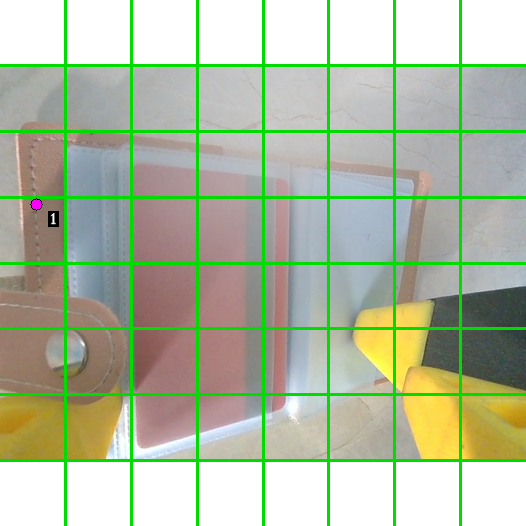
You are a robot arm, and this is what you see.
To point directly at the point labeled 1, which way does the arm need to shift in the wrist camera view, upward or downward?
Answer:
That's a move up.
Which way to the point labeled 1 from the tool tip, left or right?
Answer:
I'd say left.
